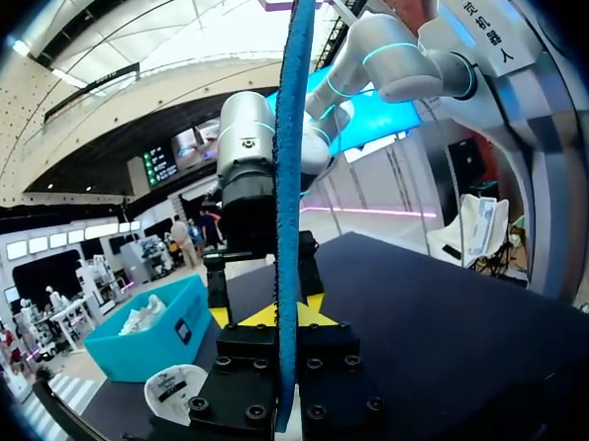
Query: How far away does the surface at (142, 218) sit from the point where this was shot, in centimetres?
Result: approx. 583 cm
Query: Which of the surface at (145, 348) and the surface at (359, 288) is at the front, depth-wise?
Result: the surface at (145, 348)
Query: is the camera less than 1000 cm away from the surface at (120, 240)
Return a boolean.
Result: true
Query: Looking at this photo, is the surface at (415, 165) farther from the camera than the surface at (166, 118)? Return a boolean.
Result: false
